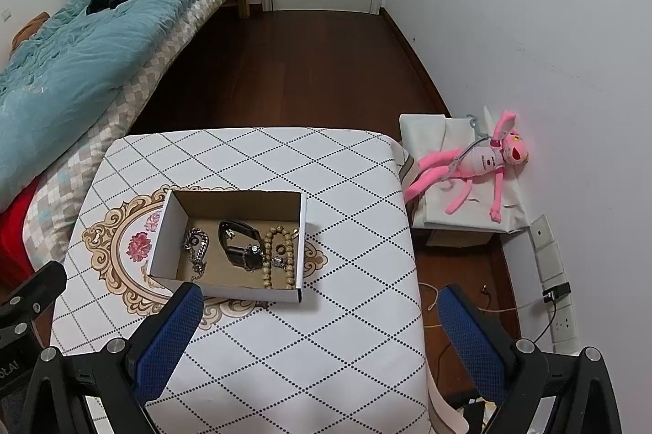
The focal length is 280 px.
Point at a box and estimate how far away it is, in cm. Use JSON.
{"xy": [185, 210], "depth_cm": 36.1}
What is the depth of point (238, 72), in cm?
130.0
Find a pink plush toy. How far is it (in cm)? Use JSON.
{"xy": [505, 146], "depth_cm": 63.4}
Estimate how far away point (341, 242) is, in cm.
37.4
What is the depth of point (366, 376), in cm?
28.3
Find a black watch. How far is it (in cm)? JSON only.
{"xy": [249, 258], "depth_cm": 32.8}
